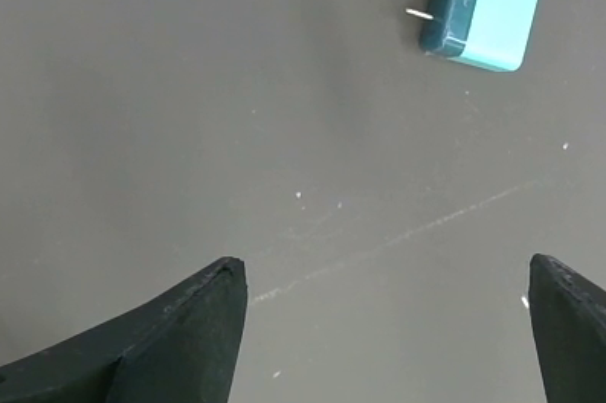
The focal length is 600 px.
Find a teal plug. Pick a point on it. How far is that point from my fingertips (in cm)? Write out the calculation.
Where the fingertips would meet: pixel (385, 271), depth ≈ 14.9 cm
Teal plug: pixel (481, 14), depth ≈ 27.5 cm
Ahead = object depth − fingertip depth = 27.5 − 14.9 = 12.6 cm
Right of the fingertips ≈ 4.5 cm
Down from the fingertips ≈ -10.2 cm
Distance = √(ahead² + right² + down²) = √(12.6² + 4.5² + (-10.2)²) = 16.8 cm
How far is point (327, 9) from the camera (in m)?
0.28
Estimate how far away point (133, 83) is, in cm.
26.2
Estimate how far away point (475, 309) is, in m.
0.33
